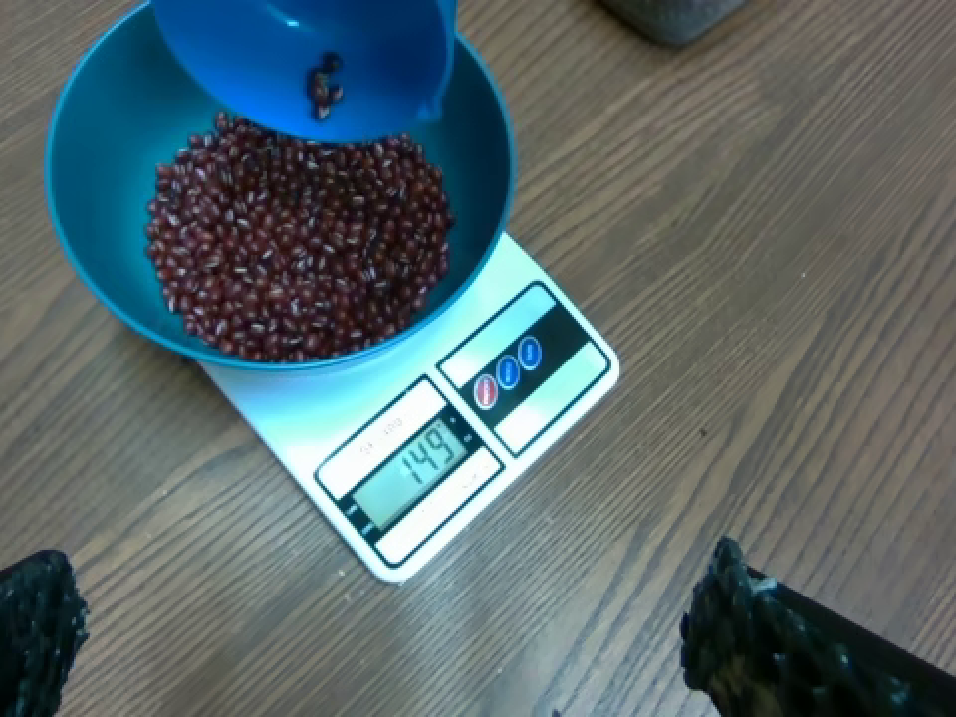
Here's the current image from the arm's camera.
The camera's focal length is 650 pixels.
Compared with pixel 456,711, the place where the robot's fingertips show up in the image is higher.
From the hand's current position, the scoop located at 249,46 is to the left.
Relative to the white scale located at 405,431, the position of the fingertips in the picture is lower.
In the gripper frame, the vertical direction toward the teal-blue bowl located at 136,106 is up.
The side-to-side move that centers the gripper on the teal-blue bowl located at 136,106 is 107 mm to the left.
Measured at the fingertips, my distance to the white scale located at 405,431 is 194 mm.
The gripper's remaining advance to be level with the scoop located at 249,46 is 166 mm.
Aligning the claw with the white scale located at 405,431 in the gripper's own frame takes 4 mm to the right and 83 mm down.
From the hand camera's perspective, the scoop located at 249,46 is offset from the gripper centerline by 72 mm up.
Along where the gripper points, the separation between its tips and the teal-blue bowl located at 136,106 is 213 mm.
